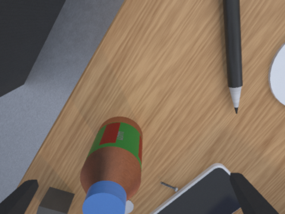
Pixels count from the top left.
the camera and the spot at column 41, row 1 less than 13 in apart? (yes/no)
No.
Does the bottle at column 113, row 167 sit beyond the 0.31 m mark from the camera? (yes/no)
No.
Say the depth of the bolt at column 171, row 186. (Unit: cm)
28.6 cm.
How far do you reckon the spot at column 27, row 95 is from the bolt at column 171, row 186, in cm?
109.2 cm.
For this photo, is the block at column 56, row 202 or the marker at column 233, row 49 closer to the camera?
The marker.
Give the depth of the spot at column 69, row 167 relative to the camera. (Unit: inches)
11.1 in.
